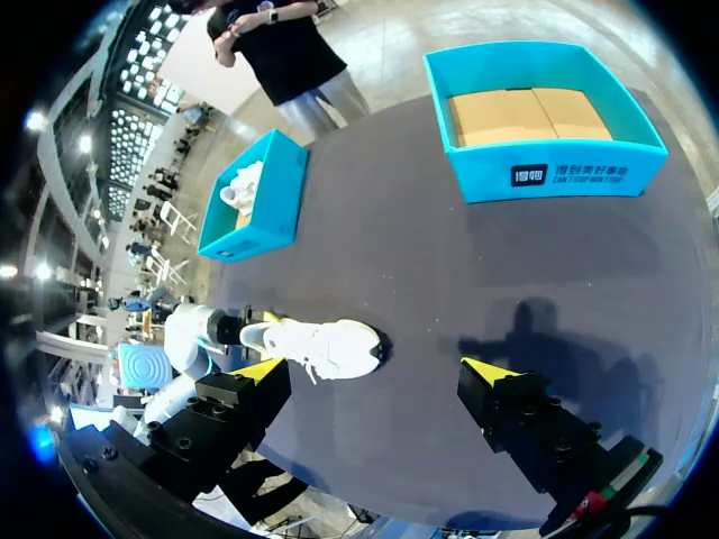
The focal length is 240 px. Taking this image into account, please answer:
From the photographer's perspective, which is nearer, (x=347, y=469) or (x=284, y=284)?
(x=347, y=469)

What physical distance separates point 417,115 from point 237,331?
0.660 m

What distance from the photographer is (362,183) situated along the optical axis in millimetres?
490

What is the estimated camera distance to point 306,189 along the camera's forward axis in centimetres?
58.5

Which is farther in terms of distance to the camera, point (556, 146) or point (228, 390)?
point (556, 146)

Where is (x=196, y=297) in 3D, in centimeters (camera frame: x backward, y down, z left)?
(-276.6, 30.7, 265.8)

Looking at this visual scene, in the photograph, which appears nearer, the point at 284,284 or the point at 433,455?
the point at 433,455

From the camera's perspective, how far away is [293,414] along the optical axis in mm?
477

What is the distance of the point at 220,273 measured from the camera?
2.535 ft

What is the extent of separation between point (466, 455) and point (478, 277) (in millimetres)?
300

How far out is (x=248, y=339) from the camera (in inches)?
16.70

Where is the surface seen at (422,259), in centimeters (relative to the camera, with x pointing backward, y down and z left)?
(-39.3, -2.8, -8.0)

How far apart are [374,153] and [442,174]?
7.12 inches

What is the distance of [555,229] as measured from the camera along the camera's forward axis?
287mm

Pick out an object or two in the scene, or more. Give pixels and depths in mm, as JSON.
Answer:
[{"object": "white shoe", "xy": [326, 345], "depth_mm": 368}]

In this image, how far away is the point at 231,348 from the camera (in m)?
0.651

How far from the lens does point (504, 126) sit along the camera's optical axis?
0.344 meters

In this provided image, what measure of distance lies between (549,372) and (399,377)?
0.817ft
